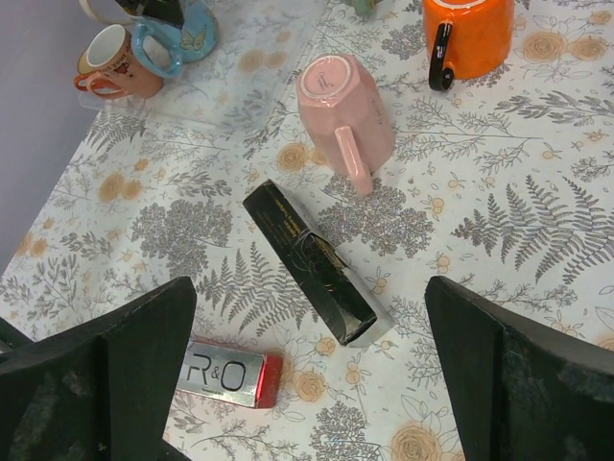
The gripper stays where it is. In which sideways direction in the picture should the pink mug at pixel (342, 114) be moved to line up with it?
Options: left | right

left

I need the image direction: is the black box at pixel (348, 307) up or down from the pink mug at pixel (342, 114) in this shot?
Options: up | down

down

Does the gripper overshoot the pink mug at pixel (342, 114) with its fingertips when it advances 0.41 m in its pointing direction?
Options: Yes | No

Yes

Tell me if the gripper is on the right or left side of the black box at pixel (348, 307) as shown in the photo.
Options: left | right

left

